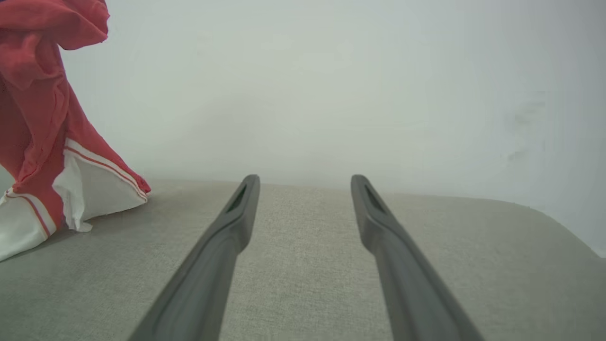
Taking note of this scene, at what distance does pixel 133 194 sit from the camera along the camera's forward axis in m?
0.373

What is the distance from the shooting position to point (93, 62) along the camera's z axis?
585 mm

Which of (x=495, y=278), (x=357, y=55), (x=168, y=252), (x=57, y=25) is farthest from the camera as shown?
(x=357, y=55)

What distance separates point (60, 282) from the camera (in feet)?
0.856

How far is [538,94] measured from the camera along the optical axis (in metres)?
0.462

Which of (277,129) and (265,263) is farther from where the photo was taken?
(277,129)

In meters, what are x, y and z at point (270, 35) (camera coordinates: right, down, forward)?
(-0.068, -0.286, 0.496)

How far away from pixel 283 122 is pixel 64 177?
0.410 metres

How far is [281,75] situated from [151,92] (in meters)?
0.356

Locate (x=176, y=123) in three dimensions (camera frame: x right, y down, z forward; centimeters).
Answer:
(-34.0, -12.0, 62.4)

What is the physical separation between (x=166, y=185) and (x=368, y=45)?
51.5 centimetres

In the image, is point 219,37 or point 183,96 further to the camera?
point 183,96

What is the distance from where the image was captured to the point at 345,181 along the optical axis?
61.9cm

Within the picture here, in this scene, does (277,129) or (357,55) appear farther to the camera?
(277,129)

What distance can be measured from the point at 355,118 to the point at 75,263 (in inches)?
21.67

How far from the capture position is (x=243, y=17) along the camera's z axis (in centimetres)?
48.9

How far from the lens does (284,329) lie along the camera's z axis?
0.214 metres

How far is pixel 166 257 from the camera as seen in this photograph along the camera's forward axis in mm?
294

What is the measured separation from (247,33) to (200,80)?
0.536 ft

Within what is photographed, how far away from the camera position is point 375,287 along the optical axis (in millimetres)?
250

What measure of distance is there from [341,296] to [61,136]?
1.311 ft

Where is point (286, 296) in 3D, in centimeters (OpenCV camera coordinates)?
(-1.6, 13.7, 24.4)

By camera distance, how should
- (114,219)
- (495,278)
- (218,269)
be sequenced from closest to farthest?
1. (218,269)
2. (495,278)
3. (114,219)
